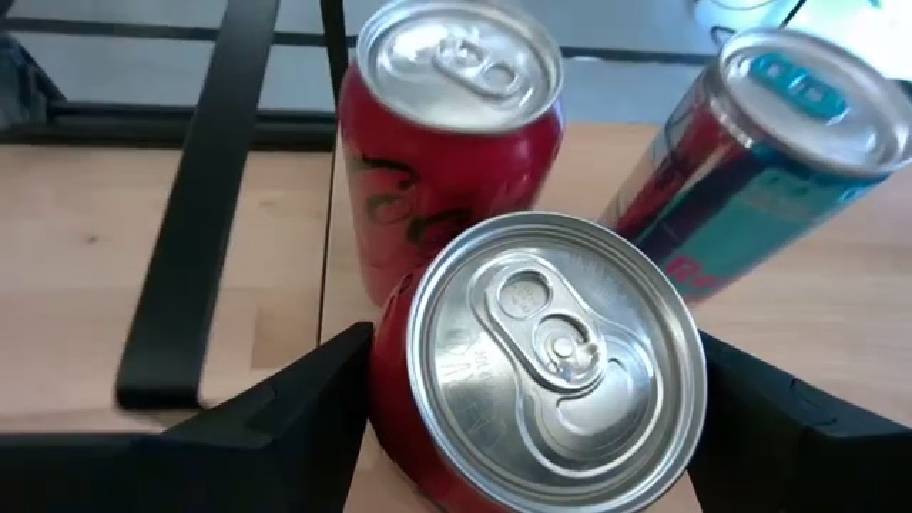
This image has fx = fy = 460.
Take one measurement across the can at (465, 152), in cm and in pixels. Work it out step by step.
True span ≈ 5.6 cm
Opposite edges: (342, 152), (556, 152)
Span in pixels = 556 - 342 = 214 px
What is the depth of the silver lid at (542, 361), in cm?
7.9
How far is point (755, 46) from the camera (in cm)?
11.8
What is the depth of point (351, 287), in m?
0.220
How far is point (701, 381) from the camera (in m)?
0.078
